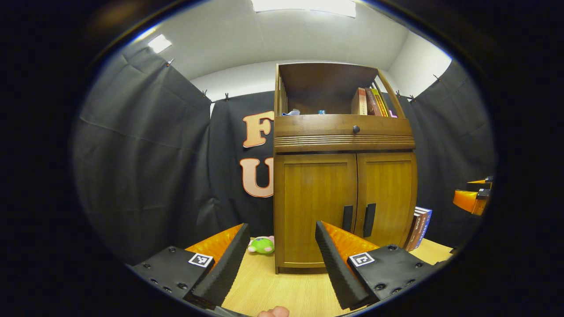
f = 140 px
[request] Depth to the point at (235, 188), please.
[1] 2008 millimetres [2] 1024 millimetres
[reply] 2
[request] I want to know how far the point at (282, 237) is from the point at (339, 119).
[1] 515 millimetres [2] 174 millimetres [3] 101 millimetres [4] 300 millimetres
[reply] 1
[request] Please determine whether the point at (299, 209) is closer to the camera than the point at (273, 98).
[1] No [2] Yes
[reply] 2
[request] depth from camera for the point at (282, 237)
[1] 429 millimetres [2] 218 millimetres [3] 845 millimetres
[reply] 1
